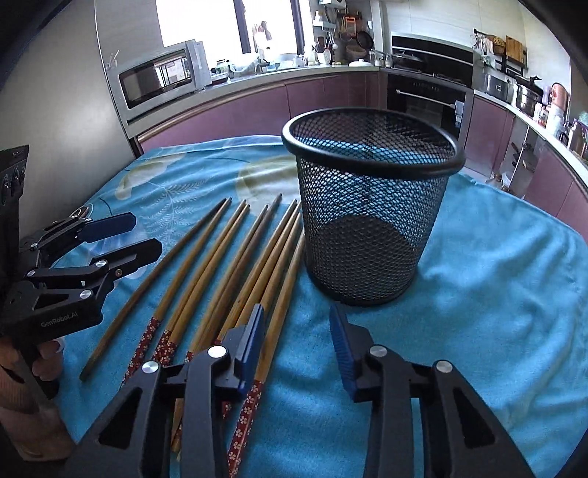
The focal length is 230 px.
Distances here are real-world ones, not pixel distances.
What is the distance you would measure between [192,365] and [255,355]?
2.9cm

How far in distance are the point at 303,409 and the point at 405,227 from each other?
0.342 ft

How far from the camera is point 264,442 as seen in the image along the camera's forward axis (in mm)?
88

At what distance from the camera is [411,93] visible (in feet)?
4.81

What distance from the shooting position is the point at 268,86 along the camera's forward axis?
0.79 meters

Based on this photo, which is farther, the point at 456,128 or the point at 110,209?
the point at 456,128

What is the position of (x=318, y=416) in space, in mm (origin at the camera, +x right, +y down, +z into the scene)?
(12, 85, 96)

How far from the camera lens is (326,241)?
0.11 metres

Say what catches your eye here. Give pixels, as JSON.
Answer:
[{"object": "upright mesh cup", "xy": [371, 206]}]

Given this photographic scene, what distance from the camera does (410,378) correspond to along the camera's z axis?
0.06 m

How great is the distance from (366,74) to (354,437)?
214.4cm

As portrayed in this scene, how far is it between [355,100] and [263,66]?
2.485 feet

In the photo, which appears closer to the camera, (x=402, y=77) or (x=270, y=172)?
(x=270, y=172)

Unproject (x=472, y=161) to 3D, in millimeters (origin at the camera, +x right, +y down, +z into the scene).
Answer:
(1680, -878, 1508)

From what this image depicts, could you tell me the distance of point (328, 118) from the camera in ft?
0.39

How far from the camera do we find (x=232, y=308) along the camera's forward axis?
0.464ft

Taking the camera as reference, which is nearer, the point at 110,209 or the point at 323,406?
the point at 323,406

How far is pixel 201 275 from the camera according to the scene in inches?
6.45
